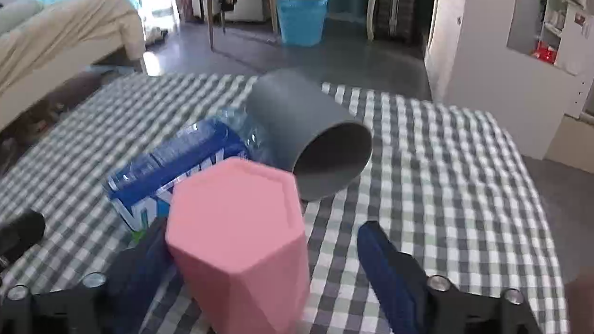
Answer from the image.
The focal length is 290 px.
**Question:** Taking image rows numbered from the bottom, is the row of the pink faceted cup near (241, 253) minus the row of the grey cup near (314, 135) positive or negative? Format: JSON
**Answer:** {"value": "negative"}

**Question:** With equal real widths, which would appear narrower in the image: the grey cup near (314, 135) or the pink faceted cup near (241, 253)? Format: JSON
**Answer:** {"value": "the grey cup"}

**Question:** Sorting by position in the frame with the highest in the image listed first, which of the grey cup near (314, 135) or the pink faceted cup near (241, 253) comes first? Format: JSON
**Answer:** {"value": "the grey cup"}

